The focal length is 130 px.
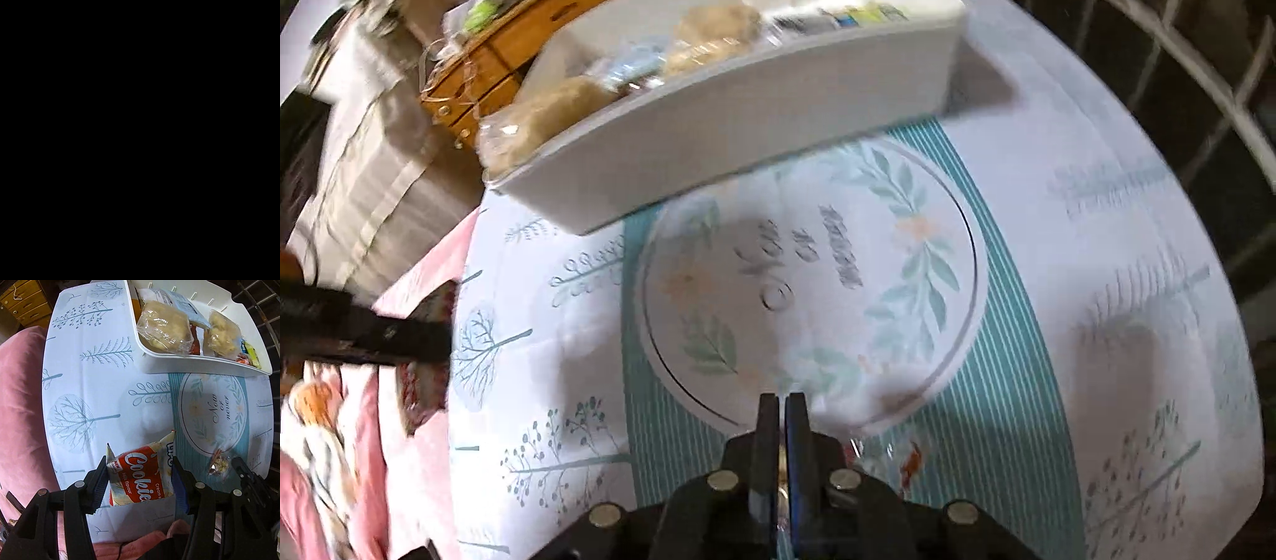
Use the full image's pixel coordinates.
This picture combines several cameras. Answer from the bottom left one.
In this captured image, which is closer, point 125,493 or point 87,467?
point 125,493

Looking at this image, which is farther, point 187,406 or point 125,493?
point 187,406

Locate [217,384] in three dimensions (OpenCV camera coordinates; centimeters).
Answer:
(13.9, -6.6, 20.4)

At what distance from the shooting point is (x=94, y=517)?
0.565 feet

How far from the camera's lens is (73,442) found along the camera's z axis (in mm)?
167

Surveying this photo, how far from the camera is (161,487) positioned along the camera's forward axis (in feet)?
0.320

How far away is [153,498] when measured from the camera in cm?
9.7

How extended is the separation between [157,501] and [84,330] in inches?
12.16

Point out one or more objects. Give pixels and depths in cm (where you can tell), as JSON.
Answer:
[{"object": "tablecloth", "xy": [96, 388], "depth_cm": 17.1}, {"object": "pink quilt", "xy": [5, 409]}, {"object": "white bin", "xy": [182, 363]}]

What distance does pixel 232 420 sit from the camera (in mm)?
213

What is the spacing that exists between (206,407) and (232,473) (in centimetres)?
16.5

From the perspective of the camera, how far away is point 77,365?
0.544ft

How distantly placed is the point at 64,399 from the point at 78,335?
0.351 feet

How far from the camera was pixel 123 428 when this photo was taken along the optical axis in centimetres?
17.9

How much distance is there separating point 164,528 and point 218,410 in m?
0.252

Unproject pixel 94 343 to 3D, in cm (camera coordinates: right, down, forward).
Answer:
(-6.8, -11.6, 16.9)

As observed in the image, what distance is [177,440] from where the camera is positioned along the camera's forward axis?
0.634 ft
